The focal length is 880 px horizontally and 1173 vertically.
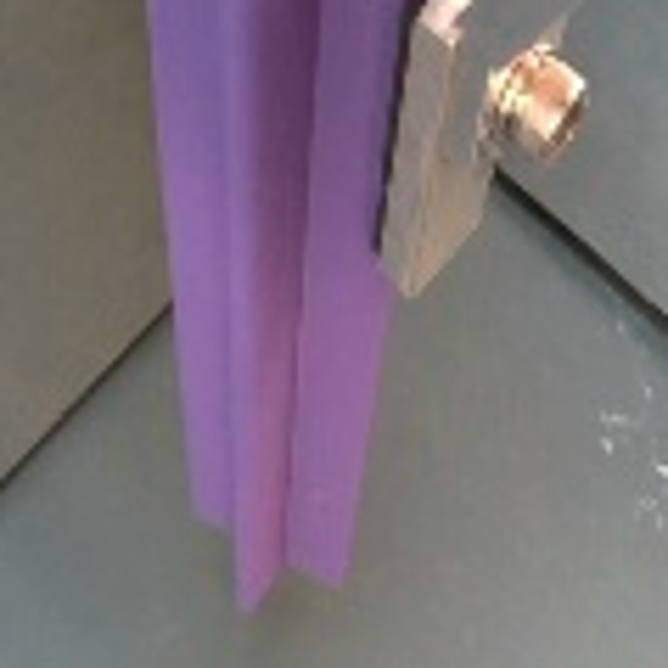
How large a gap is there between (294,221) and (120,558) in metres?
0.171

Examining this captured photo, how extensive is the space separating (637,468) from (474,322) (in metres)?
0.073

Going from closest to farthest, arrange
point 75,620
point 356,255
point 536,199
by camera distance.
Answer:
point 356,255
point 75,620
point 536,199

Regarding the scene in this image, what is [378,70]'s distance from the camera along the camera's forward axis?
14.4 cm

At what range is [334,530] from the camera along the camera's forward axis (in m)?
0.231

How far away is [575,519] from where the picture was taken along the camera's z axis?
1.082 ft

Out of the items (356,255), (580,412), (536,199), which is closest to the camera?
(356,255)

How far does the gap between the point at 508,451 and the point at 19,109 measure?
0.201m

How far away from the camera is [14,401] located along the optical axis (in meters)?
0.304

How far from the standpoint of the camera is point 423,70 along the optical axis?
129 millimetres

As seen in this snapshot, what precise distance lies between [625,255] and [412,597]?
140 mm

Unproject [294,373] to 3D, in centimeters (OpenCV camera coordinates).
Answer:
(-0.9, 0.7, 19.9)

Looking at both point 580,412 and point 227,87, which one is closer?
point 227,87

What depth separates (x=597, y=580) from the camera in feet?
1.052

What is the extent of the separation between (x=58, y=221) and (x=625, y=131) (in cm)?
22.5

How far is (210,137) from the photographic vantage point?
160mm

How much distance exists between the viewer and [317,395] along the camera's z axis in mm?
201

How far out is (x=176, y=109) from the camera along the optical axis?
6.22 inches

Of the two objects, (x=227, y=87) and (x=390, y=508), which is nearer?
(x=227, y=87)

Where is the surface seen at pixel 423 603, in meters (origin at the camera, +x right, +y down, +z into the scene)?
(0.031, 0.070, 0.311)

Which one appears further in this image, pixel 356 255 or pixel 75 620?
pixel 75 620

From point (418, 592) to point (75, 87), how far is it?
0.182 meters

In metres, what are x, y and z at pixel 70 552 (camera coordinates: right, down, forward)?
(-0.093, 0.058, 0.305)
